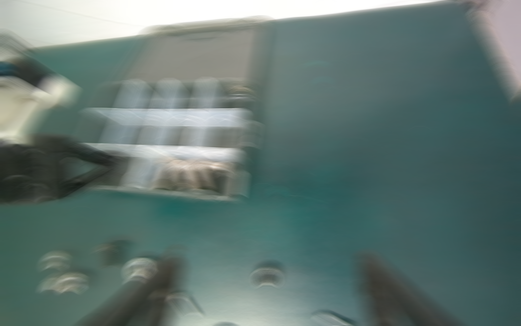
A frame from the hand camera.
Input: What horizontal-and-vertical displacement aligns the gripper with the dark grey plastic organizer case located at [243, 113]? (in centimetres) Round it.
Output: 4 centimetres to the left, 1 centimetre up
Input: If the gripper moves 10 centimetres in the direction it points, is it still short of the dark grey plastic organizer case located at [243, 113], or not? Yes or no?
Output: yes
